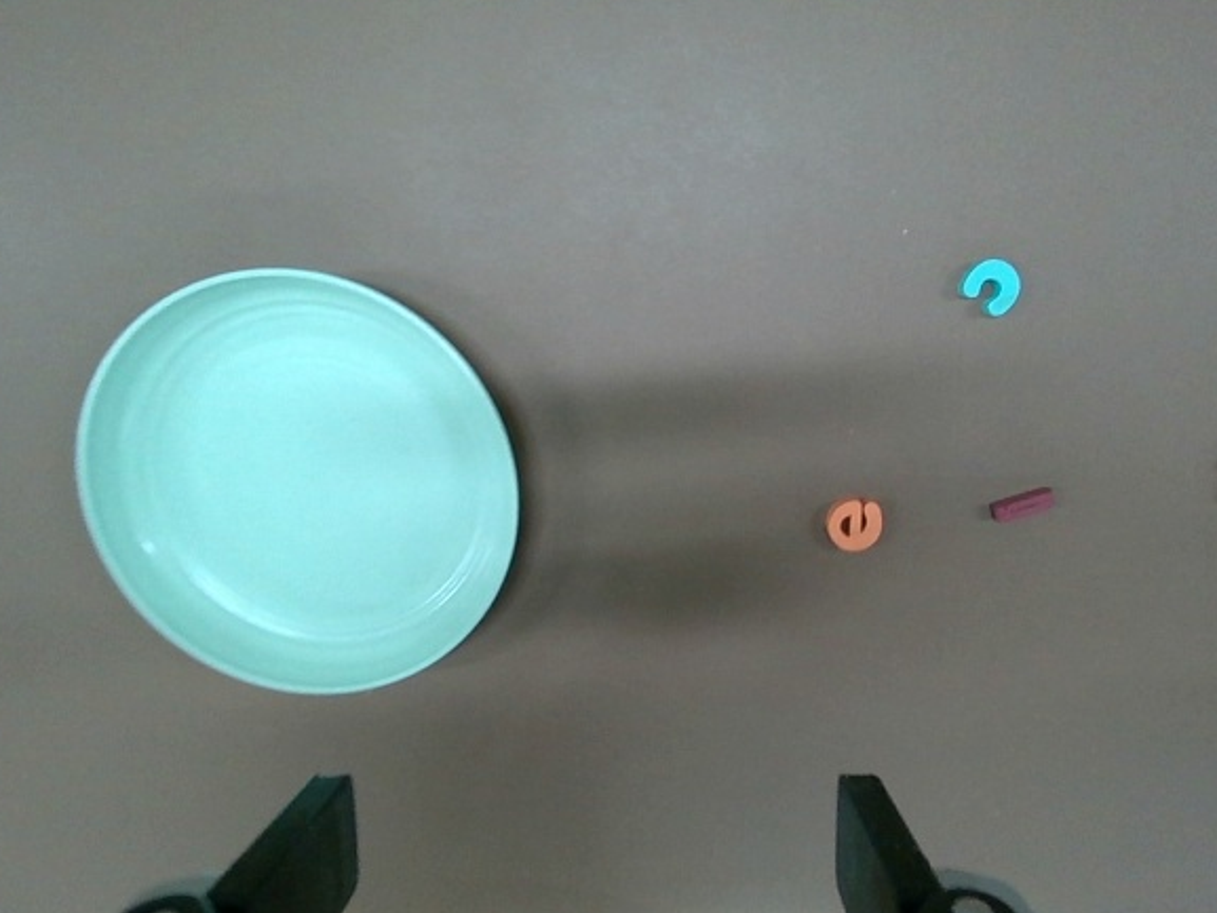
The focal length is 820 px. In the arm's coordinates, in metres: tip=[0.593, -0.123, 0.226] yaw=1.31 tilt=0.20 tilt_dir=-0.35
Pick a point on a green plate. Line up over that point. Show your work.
Green plate: pixel (298, 469)
Spot straight below the gripper: (636, 476)
Gap right in the picture: about -0.159 m
Gap up in the picture: about 0.007 m
Picture right, in the arm's axes = (cos(yaw), sin(yaw)) = (cos(1.31), sin(1.31)) = (0.258, 0.966)
Picture up, in the arm's axes = (-sin(yaw), cos(yaw)) = (-0.966, 0.258)
Move = gap right * picture right + gap up * picture up = -0.159 * (0.258, 0.966) + 0.007 * (-0.966, 0.258) = (-0.048, -0.152) m
Goal = tip + move = (0.593, -0.123) + (-0.048, -0.152) = (0.545, -0.275) m
Length of the move = sqrt((-0.048)^2 + (-0.152)^2) = 0.159 m
Already lined up (within 0.02 m)? 0.159 >= 0.02, so no
